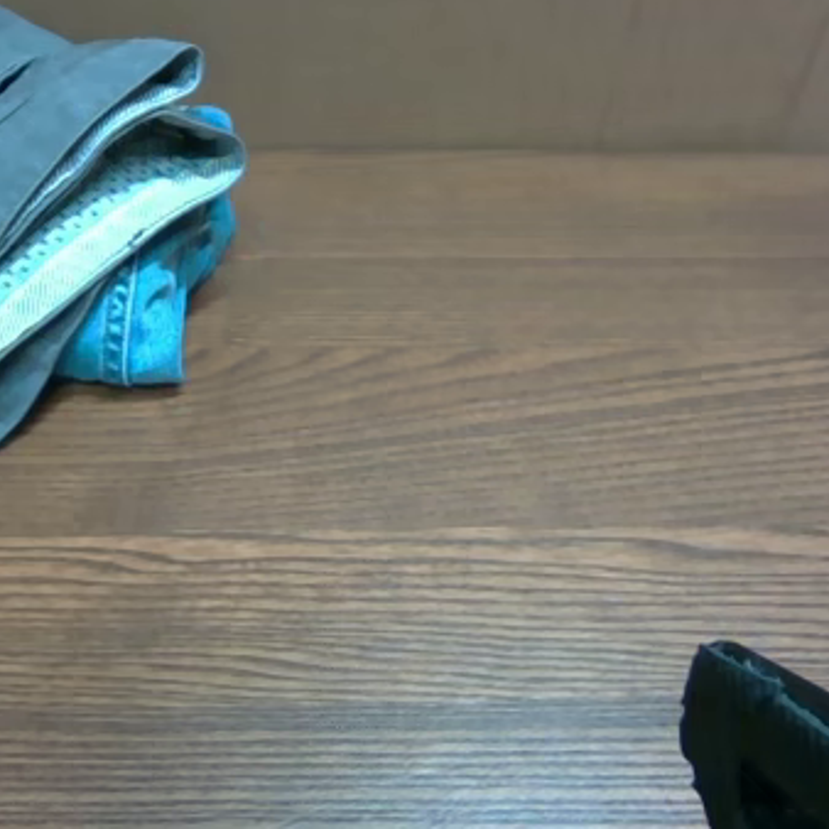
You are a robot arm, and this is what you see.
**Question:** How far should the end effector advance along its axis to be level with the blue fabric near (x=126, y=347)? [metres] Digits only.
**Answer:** 0.26

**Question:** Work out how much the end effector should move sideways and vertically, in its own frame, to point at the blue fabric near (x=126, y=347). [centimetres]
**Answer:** left: 8; down: 7

